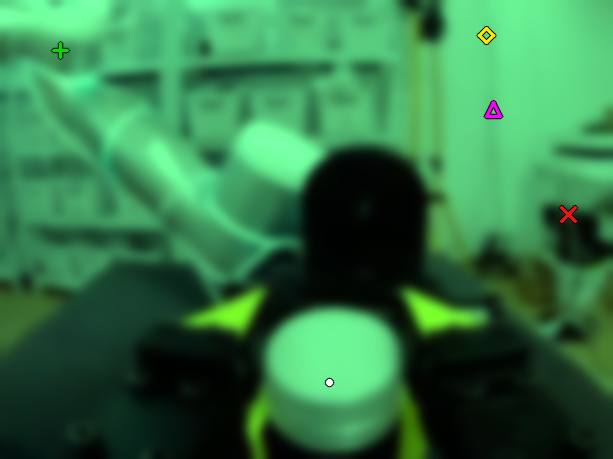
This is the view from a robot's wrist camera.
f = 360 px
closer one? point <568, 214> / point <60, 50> Point <60, 50>
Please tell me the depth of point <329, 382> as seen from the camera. 0.08 meters
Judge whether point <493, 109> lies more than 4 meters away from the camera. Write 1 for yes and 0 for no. 0
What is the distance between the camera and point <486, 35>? 2.04 meters
